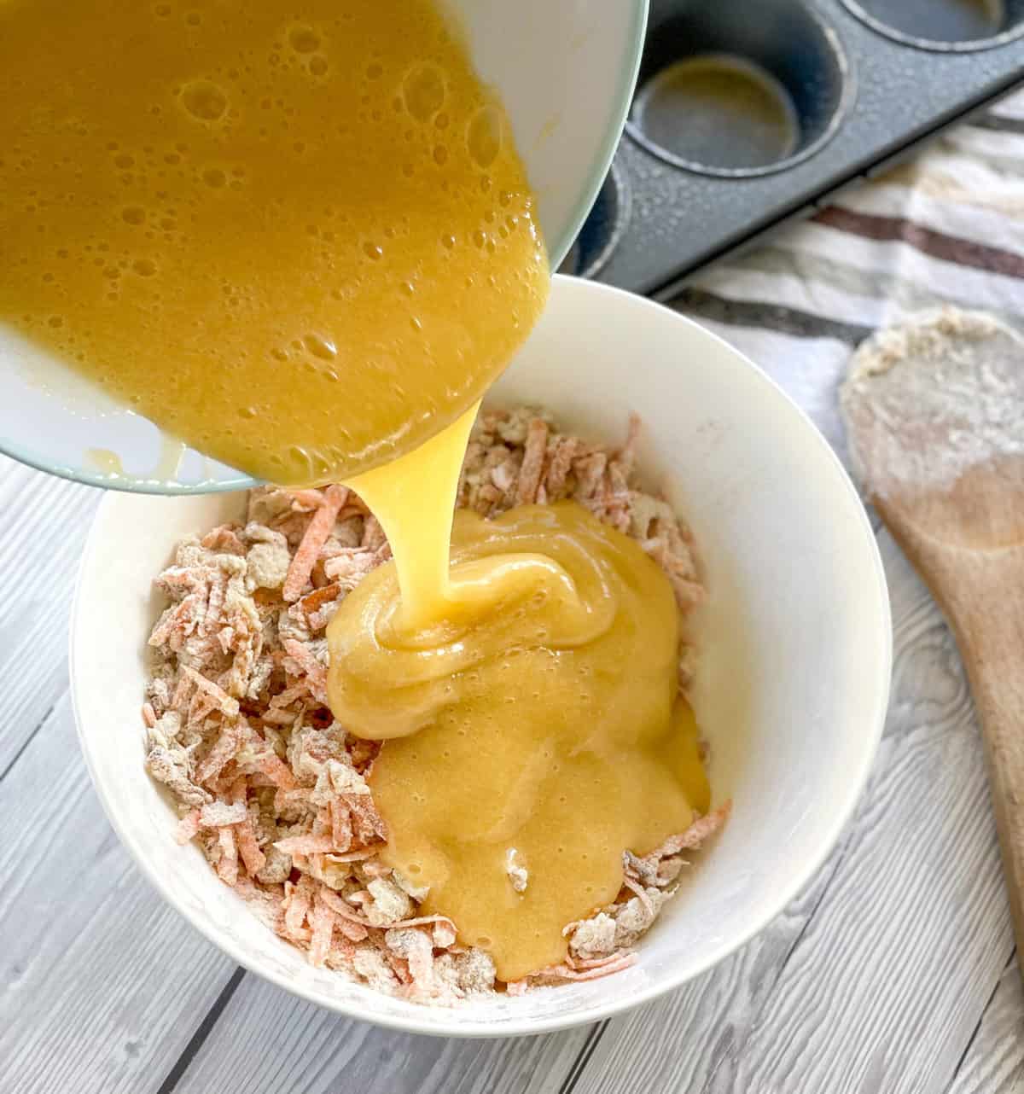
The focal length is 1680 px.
Please tell me the depth of the white ceramic bowl located at <744, 693> as seen from the camera. No need to be exact.
About 480mm
Tell me which of the point at <799, 90> and the point at <986, 730> sits nearer to the lens.
The point at <986, 730>
Can you tell how far the point at <422, 84> is from the camera? No need to be exact.
About 372mm
How far do you reckon the point at <799, 90> is from the white ceramic bowl located at <744, 693>? No need to be exact.
About 247mm
